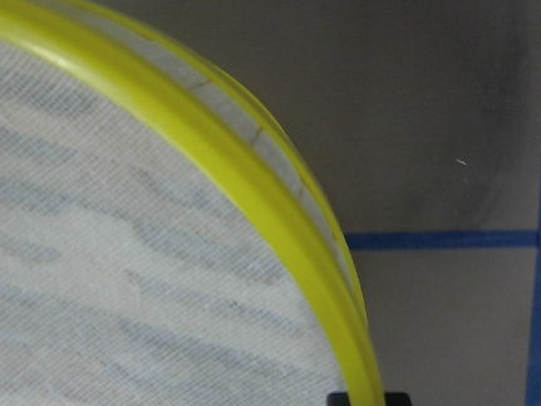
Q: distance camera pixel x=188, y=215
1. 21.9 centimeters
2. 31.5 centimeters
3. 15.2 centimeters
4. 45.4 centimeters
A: 3. 15.2 centimeters
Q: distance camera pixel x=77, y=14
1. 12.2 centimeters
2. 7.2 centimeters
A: 1. 12.2 centimeters
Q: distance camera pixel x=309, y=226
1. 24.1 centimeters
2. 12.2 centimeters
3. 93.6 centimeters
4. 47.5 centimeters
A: 2. 12.2 centimeters
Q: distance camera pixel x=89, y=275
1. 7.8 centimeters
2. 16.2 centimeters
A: 2. 16.2 centimeters
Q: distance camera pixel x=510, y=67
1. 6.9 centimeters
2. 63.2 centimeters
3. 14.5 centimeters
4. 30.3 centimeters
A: 4. 30.3 centimeters
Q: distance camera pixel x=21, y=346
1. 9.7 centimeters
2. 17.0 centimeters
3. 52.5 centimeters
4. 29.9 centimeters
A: 2. 17.0 centimeters
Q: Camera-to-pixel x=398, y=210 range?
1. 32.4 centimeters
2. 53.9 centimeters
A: 1. 32.4 centimeters
